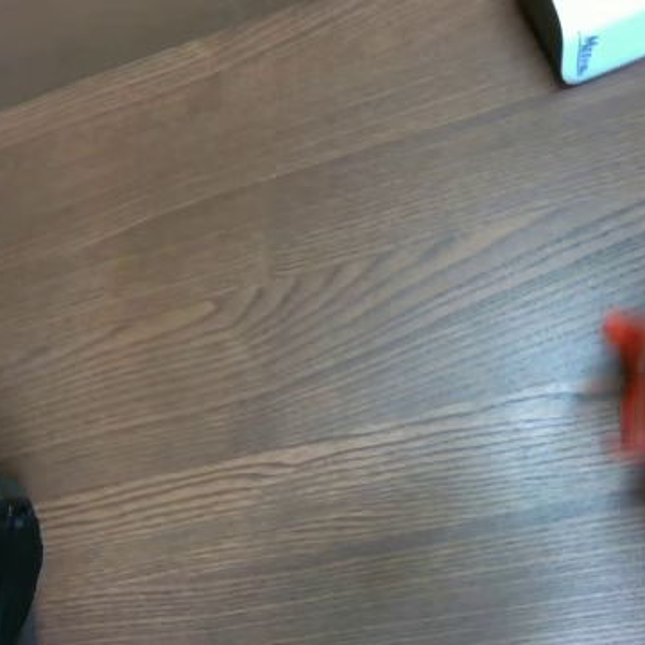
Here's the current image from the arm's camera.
Side of the white barcode scanner with respect to the end effector: left or right? right
As viewed from the wrist camera, by how much is the white barcode scanner above or below the gripper's line? A rough figure will do. 3 inches up
what's the forward distance to the white barcode scanner from the fingertips along the gripper's pointing direction
A rough figure will do. 14 inches
